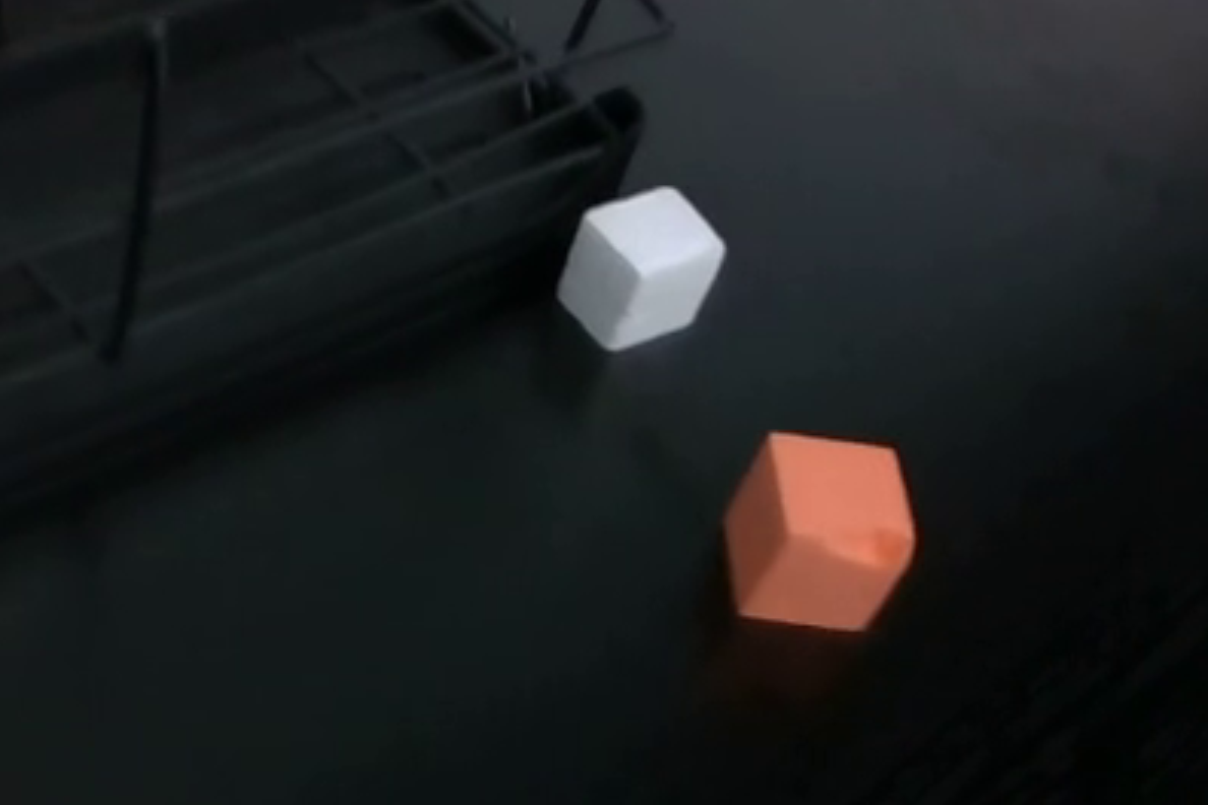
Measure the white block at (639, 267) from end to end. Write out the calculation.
True size: about 4.7 cm
Opposite edges: (584, 323), (696, 211)
Size in pixels = sqrt((696 - 584)^2 + (323 - 211)^2) = 158 px
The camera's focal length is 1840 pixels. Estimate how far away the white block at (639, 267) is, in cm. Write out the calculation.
Distance = focal length * true size / size in pixels = 1840 * 4.7 / 158 = 54.7 cm
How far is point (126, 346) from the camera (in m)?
0.473
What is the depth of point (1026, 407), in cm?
58.1
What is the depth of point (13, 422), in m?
0.451
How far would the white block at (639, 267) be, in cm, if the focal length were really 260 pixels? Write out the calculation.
Distance = focal length * true size / size in pixels = 260 * 4.7 / 158 = 7.7 cm
